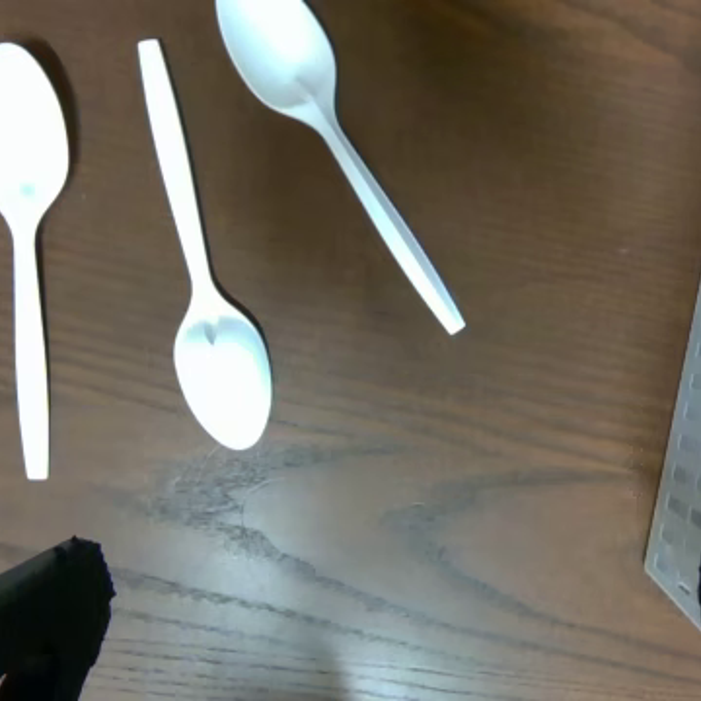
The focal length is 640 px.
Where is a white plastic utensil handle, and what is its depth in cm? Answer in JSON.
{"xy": [156, 86], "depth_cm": 25.2}
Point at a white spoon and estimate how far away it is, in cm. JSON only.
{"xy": [219, 349], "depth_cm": 26.0}
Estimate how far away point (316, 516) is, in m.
0.272
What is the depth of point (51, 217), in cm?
25.2
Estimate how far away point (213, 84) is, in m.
0.255
